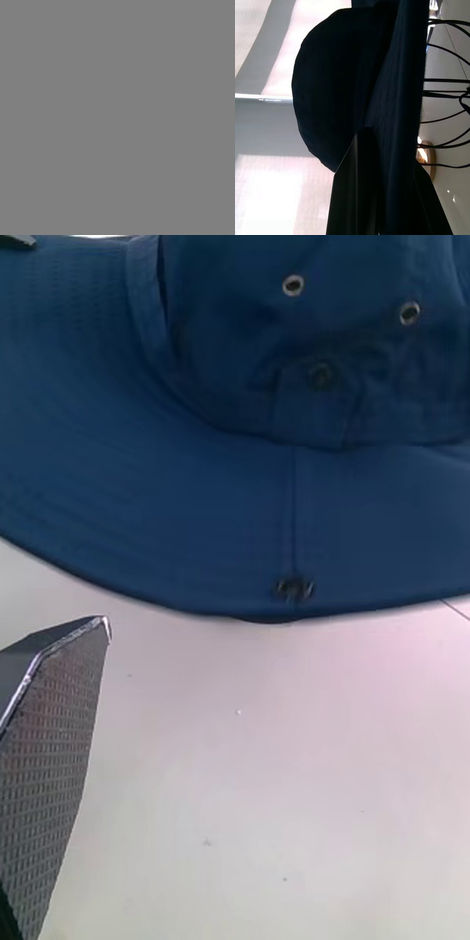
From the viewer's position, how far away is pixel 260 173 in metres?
0.901

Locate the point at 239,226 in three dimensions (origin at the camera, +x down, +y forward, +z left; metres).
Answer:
(0.468, 0.824, 0.483)

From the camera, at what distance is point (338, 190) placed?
6.3 centimetres

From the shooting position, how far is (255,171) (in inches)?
35.60

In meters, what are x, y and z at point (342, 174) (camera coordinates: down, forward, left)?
(0.020, 0.067, 0.003)

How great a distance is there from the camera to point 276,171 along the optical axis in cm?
90.1

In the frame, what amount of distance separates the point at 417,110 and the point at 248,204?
3.310 feet

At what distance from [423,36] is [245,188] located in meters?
1.029

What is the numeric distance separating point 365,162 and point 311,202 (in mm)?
876

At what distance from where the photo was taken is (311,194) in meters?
0.858

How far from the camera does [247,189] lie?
2.878 feet

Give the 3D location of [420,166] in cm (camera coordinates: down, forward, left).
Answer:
(1.9, 7.3, -2.6)

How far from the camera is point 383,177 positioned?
0.062 metres

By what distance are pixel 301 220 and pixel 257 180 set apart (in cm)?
27.3

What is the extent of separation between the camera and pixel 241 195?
869mm

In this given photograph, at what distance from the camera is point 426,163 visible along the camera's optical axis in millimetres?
526
